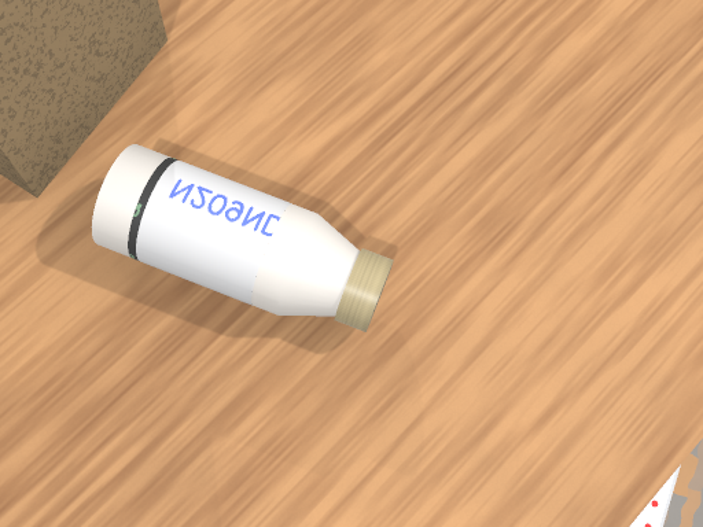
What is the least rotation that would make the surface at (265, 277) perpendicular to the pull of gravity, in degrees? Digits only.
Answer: 42
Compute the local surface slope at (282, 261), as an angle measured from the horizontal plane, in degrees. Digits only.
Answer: 20
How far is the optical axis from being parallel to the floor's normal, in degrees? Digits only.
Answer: 18
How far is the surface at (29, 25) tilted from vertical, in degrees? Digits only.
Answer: 0
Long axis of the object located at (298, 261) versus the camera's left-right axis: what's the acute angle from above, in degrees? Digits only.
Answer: 21
